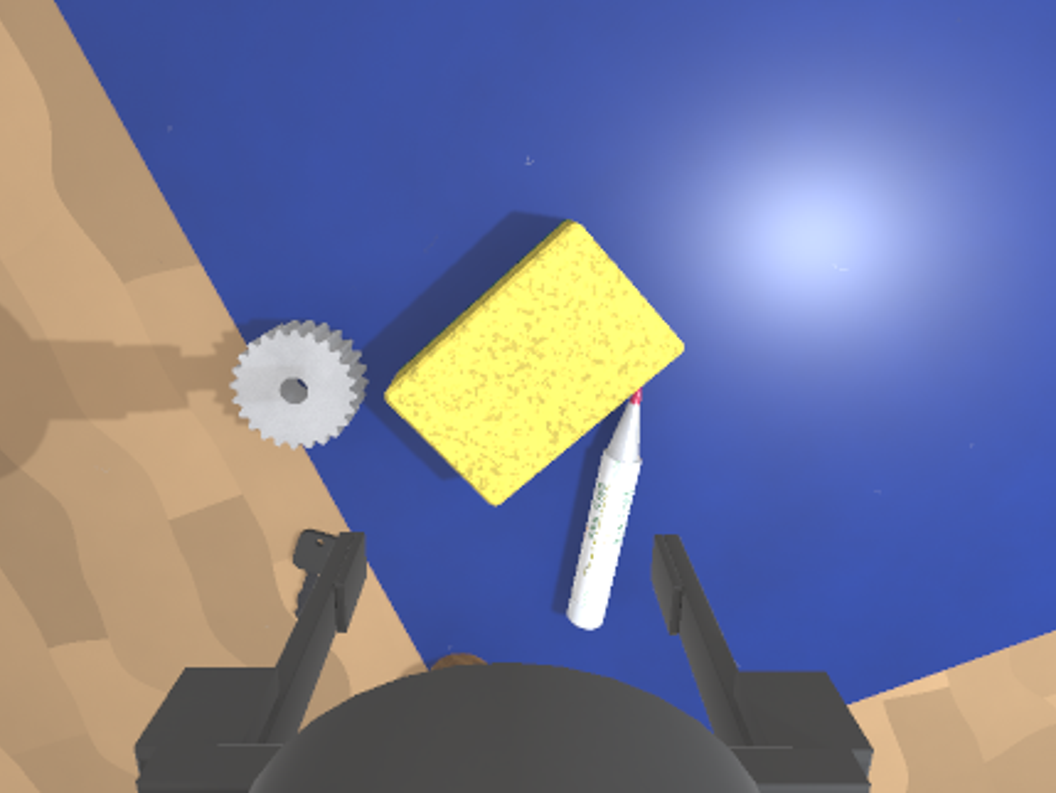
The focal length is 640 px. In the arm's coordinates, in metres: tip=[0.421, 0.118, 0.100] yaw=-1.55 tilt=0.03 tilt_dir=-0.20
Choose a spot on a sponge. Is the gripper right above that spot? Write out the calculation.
Sponge: pixel (532, 363)
Spot straight below the gripper: (509, 382)
Error right in the image: about 0.010 m
Error up in the image: about 0.009 m
Image right, in the arm's axes = (cos(yaw), sin(yaw)) = (cos(-1.55), sin(-1.55)) = (0.021, -1.000)
Image up, in the arm's axes = (-sin(yaw), cos(yaw)) = (1.000, 0.021)
Move = error right * image right + error up * image up = 0.010 * (0.021, -1.000) + 0.009 * (1.000, 0.021) = (0.009, -0.010) m
New position = tip + move = (0.421, 0.118) + (0.009, -0.010) = (0.430, 0.108) m
Distance to move = sqrt(0.009^2 + (-0.010)^2) = 0.013 m
Lined up (within 0.02 m)? 0.013 < 0.02, so yes
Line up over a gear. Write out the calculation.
Gear: pixel (286, 397)
Spot straight below the gripper: (509, 382)
Error right in the image: about -0.099 m
Error up in the image: about -0.014 m
Image right, in the arm's axes = (cos(yaw), sin(yaw)) = (cos(-1.55), sin(-1.55)) = (0.021, -1.000)
Image up, in the arm's axes = (-sin(yaw), cos(yaw)) = (1.000, 0.021)
Move = error right * image right + error up * image up = -0.099 * (0.021, -1.000) + (-0.014) * (1.000, 0.021) = (-0.016, 0.099) m
New position = tip + move = (0.421, 0.118) + (-0.016, 0.099) = (0.405, 0.217) m
Distance to move = sqrt((-0.016)^2 + 0.099^2) = 0.100 m
Lined up already (within 0.02 m)? 0.100 >= 0.02, so no
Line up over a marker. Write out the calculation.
Marker: pixel (606, 520)
Spot straight below the gripper: (509, 382)
Error right in the image: about 0.047 m
Error up in the image: about -0.075 m
Image right, in the arm's axes = (cos(yaw), sin(yaw)) = (cos(-1.55), sin(-1.55)) = (0.021, -1.000)
Image up, in the arm's axes = (-sin(yaw), cos(yaw)) = (1.000, 0.021)
Move = error right * image right + error up * image up = 0.047 * (0.021, -1.000) + (-0.075) * (1.000, 0.021) = (-0.074, -0.049) m
New position = tip + move = (0.421, 0.118) + (-0.074, -0.049) = (0.347, 0.069) m
Distance to move = sqrt((-0.074)^2 + (-0.049)^2) = 0.089 m
Lined up already (within 0.02 m)? 0.089 >= 0.02, so no
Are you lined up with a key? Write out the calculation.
Key: pixel (311, 560)
Spot straight below the gripper: (509, 382)
Error right in the image: about -0.099 m
Error up in the image: about -0.107 m
Image right, in the arm's axes = (cos(yaw), sin(yaw)) = (cos(-1.55), sin(-1.55)) = (0.021, -1.000)
Image up, in the arm's axes = (-sin(yaw), cos(yaw)) = (1.000, 0.021)
Move = error right * image right + error up * image up = -0.099 * (0.021, -1.000) + (-0.107) * (1.000, 0.021) = (-0.109, 0.097) m
New position = tip + move = (0.421, 0.118) + (-0.109, 0.097) = (0.312, 0.215) m
Distance to move = sqrt((-0.109)^2 + 0.097^2) = 0.146 m
Lined up (within 0.02 m)? 0.146 >= 0.02, so no
